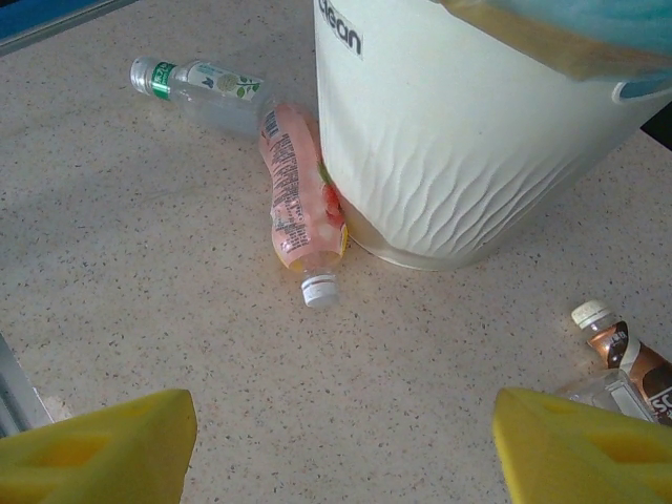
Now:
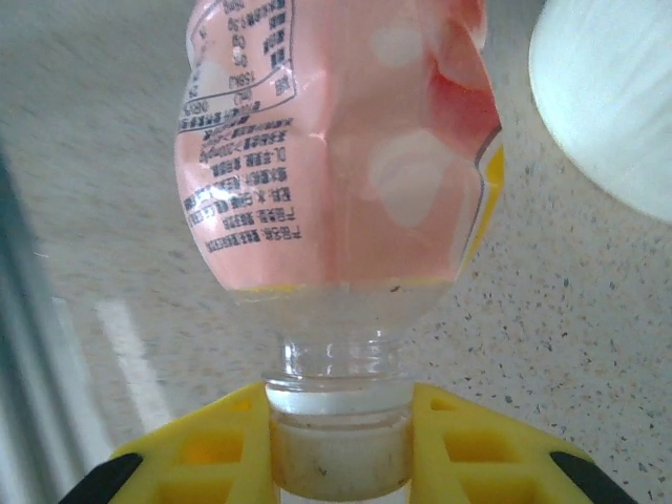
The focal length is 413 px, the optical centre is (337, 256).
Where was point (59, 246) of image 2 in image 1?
[30, 353]
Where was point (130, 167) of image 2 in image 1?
[73, 292]
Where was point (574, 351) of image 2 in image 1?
[363, 354]
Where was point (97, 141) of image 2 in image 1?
[47, 278]
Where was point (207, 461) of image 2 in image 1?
on the gripper
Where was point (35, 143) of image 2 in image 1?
[2, 287]
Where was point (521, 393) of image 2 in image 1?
[334, 385]
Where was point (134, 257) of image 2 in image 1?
[84, 350]
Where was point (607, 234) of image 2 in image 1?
[378, 281]
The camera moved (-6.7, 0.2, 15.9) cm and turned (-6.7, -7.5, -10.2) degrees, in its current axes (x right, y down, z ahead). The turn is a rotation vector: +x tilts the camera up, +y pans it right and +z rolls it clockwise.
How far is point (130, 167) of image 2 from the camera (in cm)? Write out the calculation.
Same point in image 1: (73, 292)
Lens distortion: small
Corrected for the turn = (73, 292) rotated by (6.7, 7.5, 10.2) degrees = (145, 203)
Shift in y = 203 − 167 = 36 px
Pixels from centre = 203 − 256 = -53 px
Depth = (focal length × move down − pixels from centre × move ahead) / shift = (413 × 0.2 − (-53) × 15.9) / 36 = (82.6 − (-842.7)) / 36 = 925.3 / 36 = 25.7 cm
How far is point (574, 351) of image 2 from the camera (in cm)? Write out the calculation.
Same point in image 1: (363, 354)
Lens distortion: small
Corrected for the turn = (363, 354) rotated by (6.7, 7.5, 10.2) degrees = (403, 313)
Shift in x = 403 − 574 = -171 px
Pixels from centre = 403 − 337 = 66 px
Depth = (focal length × move right − pixels from centre × move ahead) / shift = (413 × (-6.7) − 66 × 15.9) / (-171) = (-2767.1 − 1049.4) / (-171) = -3816.5 / (-171) = 22.3 cm
